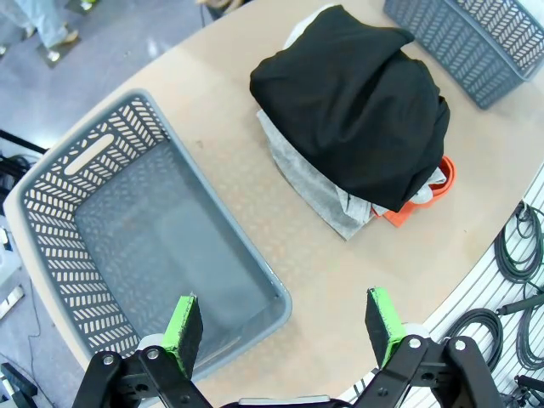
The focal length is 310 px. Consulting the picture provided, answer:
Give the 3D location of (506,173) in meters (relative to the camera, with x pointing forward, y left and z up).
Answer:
(0.421, -0.407, 0.053)

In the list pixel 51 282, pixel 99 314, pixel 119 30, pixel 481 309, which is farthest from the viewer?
pixel 119 30

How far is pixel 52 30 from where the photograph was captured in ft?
4.287

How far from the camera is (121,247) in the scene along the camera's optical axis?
407 mm

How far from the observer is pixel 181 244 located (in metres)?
0.407

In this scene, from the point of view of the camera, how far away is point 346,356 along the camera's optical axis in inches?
14.86

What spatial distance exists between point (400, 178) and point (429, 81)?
0.122 metres

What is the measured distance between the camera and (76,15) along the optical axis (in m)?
1.606

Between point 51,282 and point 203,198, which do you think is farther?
point 203,198

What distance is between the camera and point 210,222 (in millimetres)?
413

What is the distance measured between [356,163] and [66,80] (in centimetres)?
192.0

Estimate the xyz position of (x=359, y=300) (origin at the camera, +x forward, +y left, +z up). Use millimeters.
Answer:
(392, -120, -130)

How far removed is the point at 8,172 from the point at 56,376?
119.0cm

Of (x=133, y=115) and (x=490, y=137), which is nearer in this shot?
(x=133, y=115)

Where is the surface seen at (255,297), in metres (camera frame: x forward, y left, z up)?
(0.392, 0.020, -0.122)

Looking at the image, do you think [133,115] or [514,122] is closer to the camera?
[133,115]

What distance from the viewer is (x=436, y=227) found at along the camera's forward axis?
1.338 feet

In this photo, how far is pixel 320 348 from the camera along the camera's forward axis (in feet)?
1.248

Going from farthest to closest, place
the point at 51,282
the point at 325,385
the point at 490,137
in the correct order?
the point at 490,137 → the point at 325,385 → the point at 51,282

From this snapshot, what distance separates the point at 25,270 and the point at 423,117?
1863 millimetres

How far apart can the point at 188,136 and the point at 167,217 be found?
0.123m

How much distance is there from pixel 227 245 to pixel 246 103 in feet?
0.696

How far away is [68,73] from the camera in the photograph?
1.495m
